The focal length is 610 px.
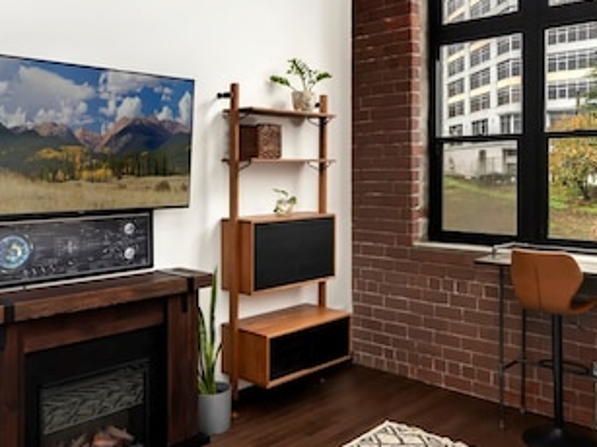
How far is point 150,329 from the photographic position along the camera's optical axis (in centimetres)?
348

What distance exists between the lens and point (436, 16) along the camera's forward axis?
4.54 m

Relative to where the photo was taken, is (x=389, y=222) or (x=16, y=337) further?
(x=389, y=222)

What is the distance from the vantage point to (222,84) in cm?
405

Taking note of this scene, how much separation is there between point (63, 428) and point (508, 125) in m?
3.28

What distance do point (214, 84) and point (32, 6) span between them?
3.84 feet

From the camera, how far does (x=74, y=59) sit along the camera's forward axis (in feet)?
11.0

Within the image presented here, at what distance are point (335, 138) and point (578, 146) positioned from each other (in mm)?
1821

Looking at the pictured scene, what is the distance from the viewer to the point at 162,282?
340 centimetres

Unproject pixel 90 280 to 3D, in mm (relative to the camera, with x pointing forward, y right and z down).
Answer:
(3412, -1096, 294)

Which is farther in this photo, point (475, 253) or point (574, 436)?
point (475, 253)

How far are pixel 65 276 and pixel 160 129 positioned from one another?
3.18 feet

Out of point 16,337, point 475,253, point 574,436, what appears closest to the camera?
point 16,337

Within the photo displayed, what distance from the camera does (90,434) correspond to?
335 centimetres

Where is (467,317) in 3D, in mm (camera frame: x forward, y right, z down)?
(4228, 1196, 656)

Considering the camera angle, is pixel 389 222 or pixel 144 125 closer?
pixel 144 125

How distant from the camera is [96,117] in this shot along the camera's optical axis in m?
3.36

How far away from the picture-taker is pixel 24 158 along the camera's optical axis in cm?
311

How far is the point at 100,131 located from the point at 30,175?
433 mm

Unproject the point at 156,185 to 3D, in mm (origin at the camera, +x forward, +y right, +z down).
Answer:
(3659, -819, -233)

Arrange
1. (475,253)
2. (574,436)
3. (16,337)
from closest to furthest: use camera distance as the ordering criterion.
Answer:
(16,337)
(574,436)
(475,253)

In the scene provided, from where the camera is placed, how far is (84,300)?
3.09m

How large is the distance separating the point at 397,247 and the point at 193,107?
185 centimetres
